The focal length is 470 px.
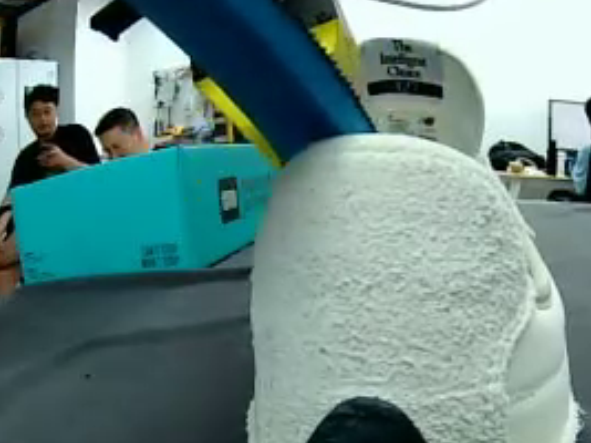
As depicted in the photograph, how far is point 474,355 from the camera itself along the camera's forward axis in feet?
0.238

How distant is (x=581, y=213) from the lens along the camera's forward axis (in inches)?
30.02

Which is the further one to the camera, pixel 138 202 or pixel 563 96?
pixel 563 96

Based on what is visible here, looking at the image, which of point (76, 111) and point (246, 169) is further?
point (76, 111)

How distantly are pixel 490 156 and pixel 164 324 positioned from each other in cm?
289.0

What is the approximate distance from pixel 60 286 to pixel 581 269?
1.962ft

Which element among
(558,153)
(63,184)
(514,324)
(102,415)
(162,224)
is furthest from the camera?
(558,153)

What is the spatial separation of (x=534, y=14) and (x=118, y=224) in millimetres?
3282

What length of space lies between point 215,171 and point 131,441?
404mm

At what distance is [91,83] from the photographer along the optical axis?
3.390 metres

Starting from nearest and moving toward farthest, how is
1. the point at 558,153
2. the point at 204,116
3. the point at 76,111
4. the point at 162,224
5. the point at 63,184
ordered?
the point at 162,224 < the point at 63,184 < the point at 558,153 < the point at 76,111 < the point at 204,116

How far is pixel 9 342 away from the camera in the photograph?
0.363 meters

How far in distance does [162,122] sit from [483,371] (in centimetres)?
394.3

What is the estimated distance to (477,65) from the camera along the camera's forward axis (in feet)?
9.784

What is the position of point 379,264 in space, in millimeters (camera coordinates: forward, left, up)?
(81, -15, -8)

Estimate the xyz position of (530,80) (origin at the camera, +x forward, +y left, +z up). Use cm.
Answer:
(288.1, -153.8, 106.1)

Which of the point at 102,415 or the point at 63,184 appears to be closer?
the point at 102,415

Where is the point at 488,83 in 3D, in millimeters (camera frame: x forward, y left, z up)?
(2975, -1259, 1018)

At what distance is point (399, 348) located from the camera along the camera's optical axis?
0.075 meters

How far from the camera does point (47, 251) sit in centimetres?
56.7

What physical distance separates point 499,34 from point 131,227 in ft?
10.316

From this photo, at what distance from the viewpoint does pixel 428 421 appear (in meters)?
0.069

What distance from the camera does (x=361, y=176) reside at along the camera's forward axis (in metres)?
0.087
